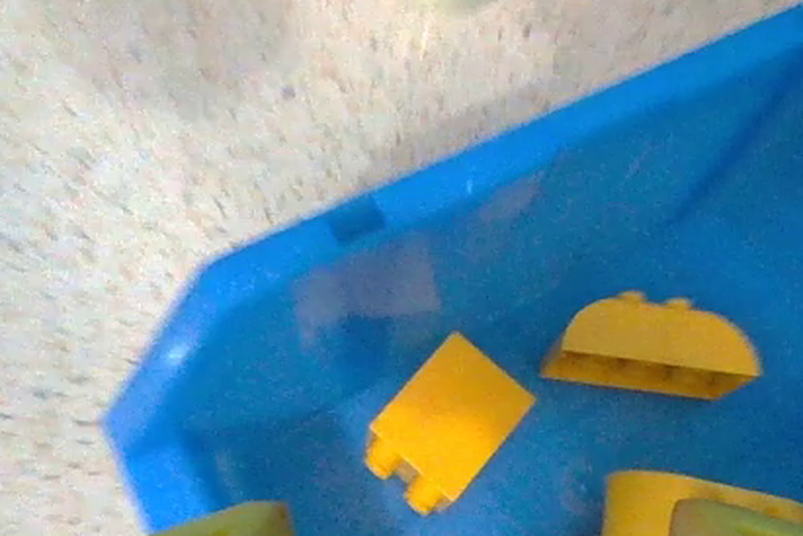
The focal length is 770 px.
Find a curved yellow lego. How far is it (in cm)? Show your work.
Position in the image: (630, 341)
Edges: (564, 331), (756, 357)
Size in pixels = √((756 − 564)² + (357 − 331)²) = 194 px
Physical size ≈ 6.2 cm
Depth = focal length × physical size ÷ size in pixels = 770 × 6.2 ÷ 194 = 24.6 cm
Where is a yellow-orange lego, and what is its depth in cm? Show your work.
Position in the image: (452, 415)
Edges: (400, 476), (495, 365)
Size in pixels = √((495 − 400)² + (476 − 365)²) = 146 px
Physical size ≈ 4.5 cm
Depth = focal length × physical size ÷ size in pixels = 770 × 4.5 ÷ 146 = 23.7 cm
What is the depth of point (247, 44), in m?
0.30
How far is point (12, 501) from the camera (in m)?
0.22
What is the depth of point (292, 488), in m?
0.23
